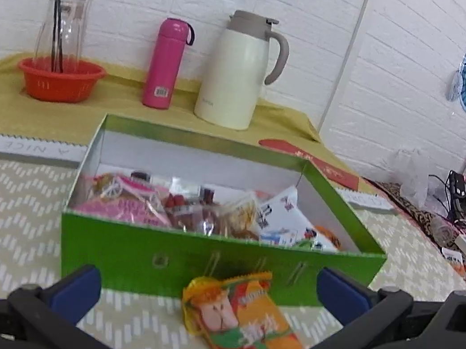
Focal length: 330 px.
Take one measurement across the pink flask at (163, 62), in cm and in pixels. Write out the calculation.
Actual size: about 6.2 cm
Edge pixels: (151, 59), (179, 67)
Size in pixels = sqrt((179 - 151)^2 + (67 - 59)^2) = 29 px
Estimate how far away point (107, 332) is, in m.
0.211
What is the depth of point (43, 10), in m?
0.598
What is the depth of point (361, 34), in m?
0.792
